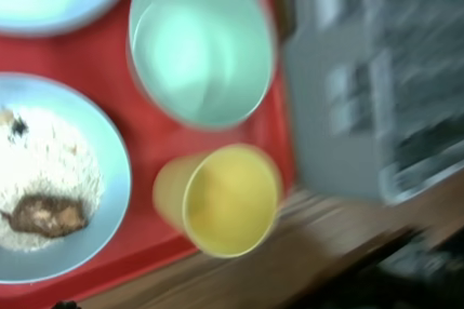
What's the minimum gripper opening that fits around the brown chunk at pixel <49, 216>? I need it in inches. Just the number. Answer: 1.0
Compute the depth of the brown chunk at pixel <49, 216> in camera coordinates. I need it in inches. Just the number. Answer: 9.1
